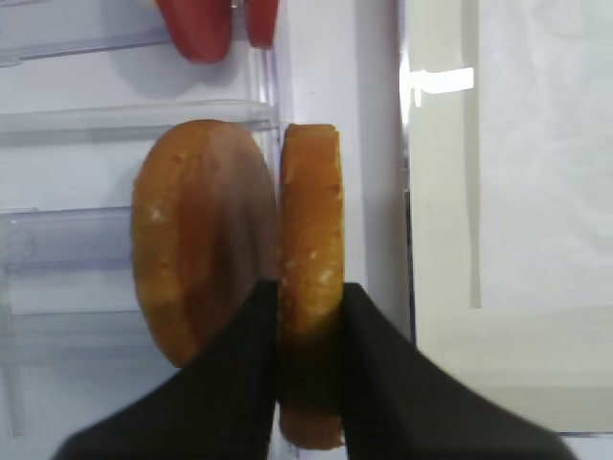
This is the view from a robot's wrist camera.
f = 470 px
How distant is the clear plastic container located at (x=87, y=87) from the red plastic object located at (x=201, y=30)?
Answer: It's about 10cm.
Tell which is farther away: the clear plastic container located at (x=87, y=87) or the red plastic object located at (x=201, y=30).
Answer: The clear plastic container is more distant.
